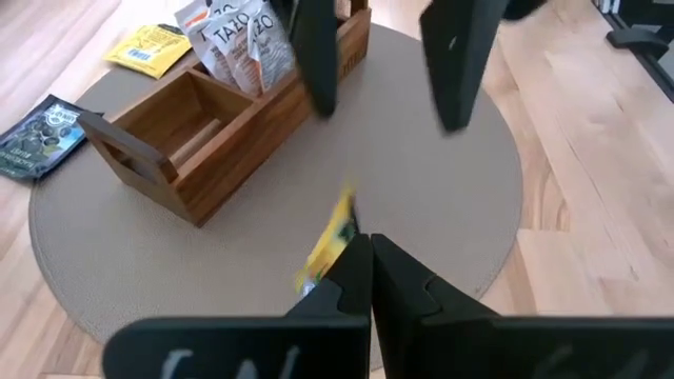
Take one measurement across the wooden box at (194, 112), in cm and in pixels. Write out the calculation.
Actual span ≈ 9.0 cm
Edge pixels: (161, 80), (254, 170)
Apparent span = sqrt((254 - 161)^2 + (170 - 80)^2) = 129 px
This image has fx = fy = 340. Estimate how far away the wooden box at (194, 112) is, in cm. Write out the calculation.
Depth = focal length * actual span / apparent span = 340 * 9.0 / 129 = 23.7 cm
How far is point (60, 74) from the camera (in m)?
0.317
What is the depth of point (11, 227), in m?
0.225
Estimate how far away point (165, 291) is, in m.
0.205
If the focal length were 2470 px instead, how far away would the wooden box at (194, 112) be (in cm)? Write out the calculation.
Depth = focal length * actual span / apparent span = 2470 * 9.0 / 129 = 172.3 cm
